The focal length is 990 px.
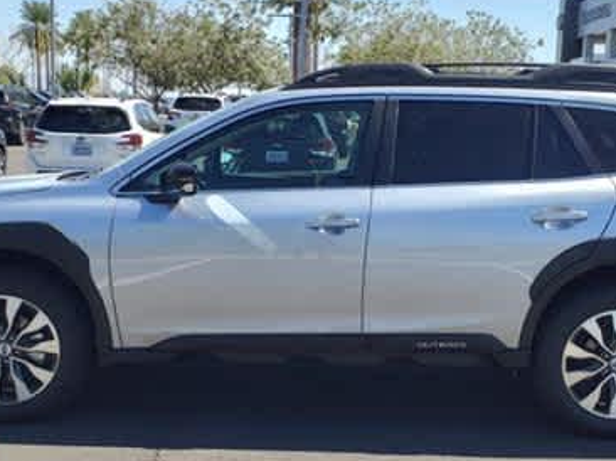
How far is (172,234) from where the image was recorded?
4.84 m

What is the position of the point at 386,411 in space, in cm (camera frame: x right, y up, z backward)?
(43, -99, -535)

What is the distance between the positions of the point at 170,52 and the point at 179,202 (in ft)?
152

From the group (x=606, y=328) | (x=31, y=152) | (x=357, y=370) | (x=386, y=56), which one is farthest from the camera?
(x=386, y=56)

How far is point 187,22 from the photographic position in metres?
50.6

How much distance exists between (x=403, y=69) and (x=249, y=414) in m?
2.00

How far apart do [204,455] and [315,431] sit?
630 millimetres

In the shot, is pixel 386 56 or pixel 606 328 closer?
pixel 606 328

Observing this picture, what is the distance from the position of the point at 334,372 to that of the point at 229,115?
188 cm

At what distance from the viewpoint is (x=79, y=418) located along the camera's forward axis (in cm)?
520

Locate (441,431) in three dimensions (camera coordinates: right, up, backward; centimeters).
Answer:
(69, -104, -504)

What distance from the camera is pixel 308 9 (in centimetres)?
5369

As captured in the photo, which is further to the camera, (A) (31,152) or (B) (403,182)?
(A) (31,152)

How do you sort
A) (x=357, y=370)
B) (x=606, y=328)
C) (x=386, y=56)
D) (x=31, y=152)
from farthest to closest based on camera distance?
(x=386, y=56), (x=31, y=152), (x=357, y=370), (x=606, y=328)

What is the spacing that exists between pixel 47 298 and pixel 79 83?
229ft

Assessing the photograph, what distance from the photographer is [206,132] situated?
5.01m

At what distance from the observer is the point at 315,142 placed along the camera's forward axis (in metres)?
5.04

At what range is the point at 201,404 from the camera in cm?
545

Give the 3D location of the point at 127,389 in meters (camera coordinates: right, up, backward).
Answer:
(-1.05, -0.92, -5.73)

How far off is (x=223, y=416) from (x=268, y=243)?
1.06 metres

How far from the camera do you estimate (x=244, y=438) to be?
491 centimetres

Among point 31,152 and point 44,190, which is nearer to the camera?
point 44,190

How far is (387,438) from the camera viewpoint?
4932mm
